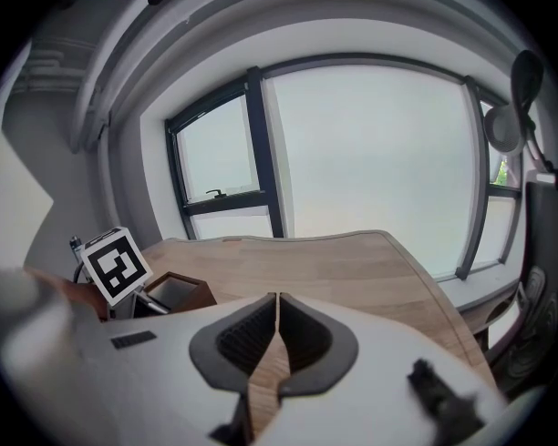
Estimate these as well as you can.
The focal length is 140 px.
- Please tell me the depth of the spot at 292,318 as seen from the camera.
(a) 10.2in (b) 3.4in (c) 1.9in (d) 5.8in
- b
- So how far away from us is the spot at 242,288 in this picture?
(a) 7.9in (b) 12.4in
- b
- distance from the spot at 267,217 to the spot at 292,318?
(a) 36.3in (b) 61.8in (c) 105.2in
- a
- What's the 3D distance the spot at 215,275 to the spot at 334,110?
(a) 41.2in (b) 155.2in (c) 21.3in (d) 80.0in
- a
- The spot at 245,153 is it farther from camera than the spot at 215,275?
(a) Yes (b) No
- a
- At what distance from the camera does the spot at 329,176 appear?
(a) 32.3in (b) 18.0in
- a
